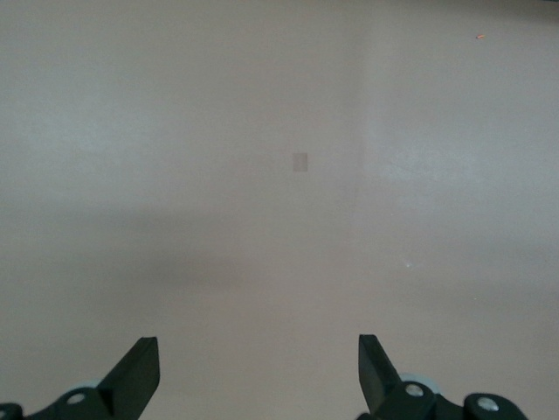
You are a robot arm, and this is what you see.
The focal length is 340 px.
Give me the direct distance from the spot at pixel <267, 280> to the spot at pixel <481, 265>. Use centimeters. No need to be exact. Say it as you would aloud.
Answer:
Thirty-five centimetres.
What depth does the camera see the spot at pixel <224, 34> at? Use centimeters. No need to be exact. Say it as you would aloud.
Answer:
Fifty-two centimetres.
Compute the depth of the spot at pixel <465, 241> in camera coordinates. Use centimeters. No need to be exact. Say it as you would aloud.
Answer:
Fifty-five centimetres.
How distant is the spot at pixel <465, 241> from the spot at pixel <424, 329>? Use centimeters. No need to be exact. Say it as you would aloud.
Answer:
Sixteen centimetres.
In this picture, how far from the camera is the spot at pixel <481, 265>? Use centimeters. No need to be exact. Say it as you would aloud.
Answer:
Fifty-five centimetres.
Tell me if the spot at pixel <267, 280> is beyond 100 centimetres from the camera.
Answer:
No.
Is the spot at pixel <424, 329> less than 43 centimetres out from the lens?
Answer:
No.
